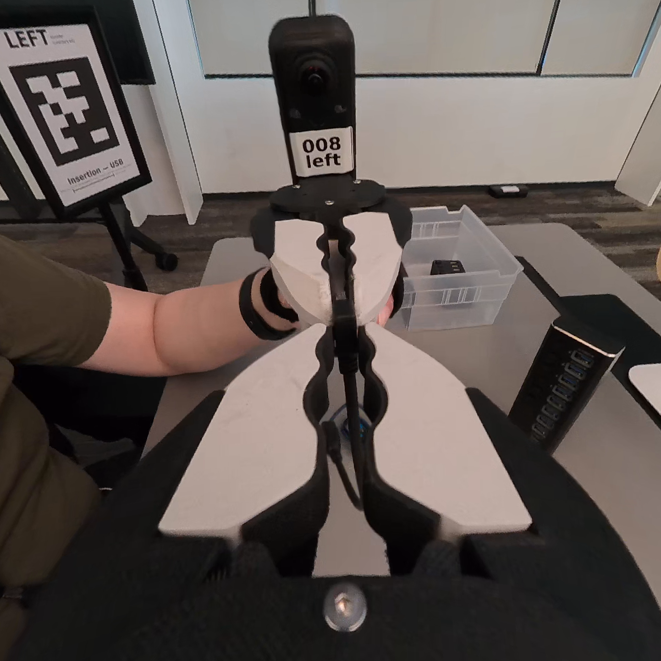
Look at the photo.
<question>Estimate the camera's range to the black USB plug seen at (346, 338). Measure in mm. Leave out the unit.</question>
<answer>138</answer>
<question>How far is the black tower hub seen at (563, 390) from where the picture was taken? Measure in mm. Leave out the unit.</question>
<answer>300</answer>
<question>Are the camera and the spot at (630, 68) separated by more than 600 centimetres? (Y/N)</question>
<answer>N</answer>
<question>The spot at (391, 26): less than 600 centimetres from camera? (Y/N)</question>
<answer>Y</answer>
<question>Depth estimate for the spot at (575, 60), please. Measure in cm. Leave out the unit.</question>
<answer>255</answer>
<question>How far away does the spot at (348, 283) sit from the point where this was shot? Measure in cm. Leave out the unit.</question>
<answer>15</answer>
